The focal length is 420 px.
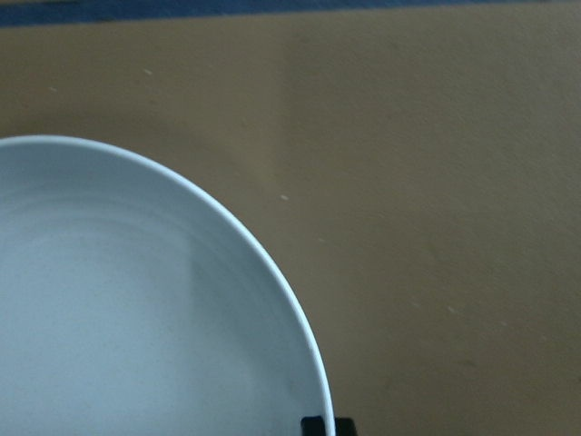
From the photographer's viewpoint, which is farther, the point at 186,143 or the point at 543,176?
the point at 186,143

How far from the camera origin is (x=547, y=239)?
155mm

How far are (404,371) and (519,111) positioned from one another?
0.108m

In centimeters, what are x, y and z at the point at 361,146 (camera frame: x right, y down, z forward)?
(2.7, -2.7, 16.2)

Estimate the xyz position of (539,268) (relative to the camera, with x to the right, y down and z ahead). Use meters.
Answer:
(0.092, 0.019, 0.156)

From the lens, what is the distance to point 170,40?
0.171 metres

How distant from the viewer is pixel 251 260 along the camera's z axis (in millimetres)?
164

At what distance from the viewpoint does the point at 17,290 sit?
175 millimetres

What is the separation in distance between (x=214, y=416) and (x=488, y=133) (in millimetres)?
153

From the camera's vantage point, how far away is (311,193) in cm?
16.7

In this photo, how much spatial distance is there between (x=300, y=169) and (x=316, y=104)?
0.085 ft

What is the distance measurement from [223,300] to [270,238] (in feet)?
0.102

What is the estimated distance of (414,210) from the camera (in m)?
0.161

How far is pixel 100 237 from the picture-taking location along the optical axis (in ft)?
0.558

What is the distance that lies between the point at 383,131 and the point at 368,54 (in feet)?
0.097

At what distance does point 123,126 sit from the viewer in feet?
0.581

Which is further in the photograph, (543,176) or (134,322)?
(134,322)

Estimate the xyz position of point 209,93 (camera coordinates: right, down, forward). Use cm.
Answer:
(-3.3, -5.0, 17.0)

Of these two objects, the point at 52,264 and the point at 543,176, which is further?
the point at 52,264

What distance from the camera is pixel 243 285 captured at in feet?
0.544

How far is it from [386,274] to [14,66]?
0.597 ft
